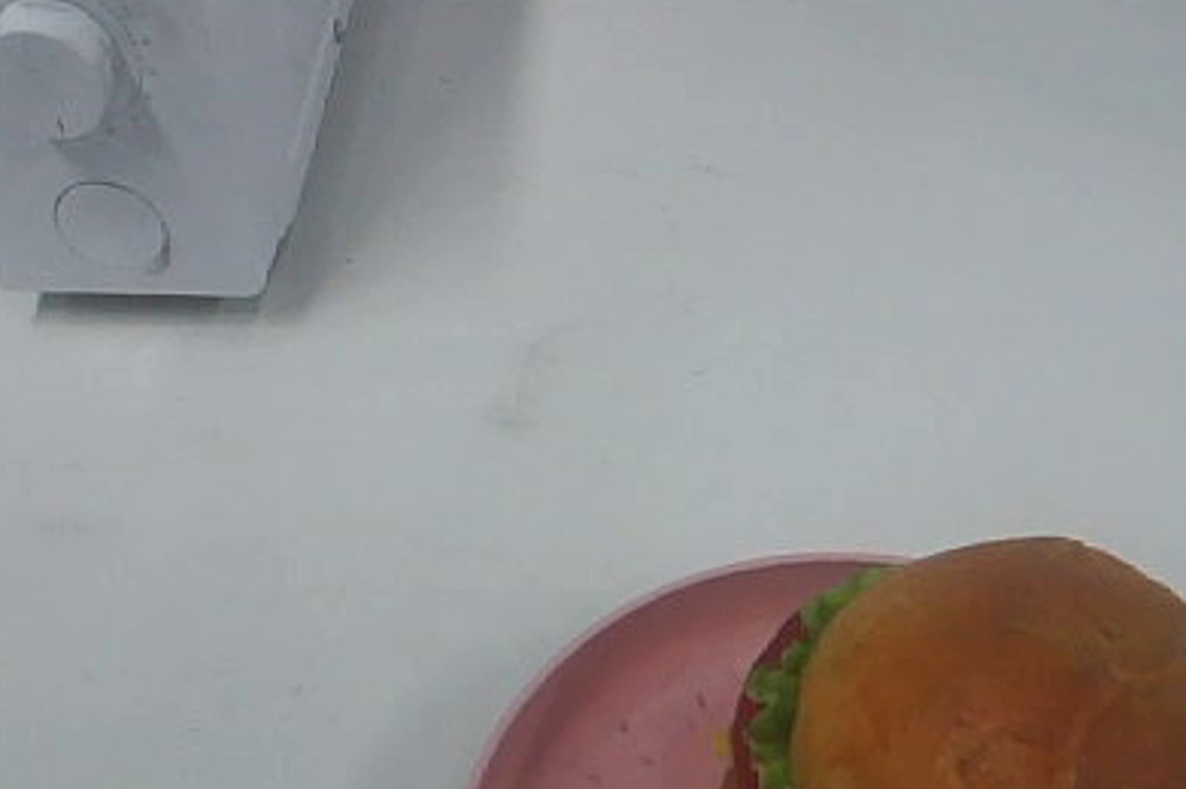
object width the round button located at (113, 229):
0.03 meters
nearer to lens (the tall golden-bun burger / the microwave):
the tall golden-bun burger
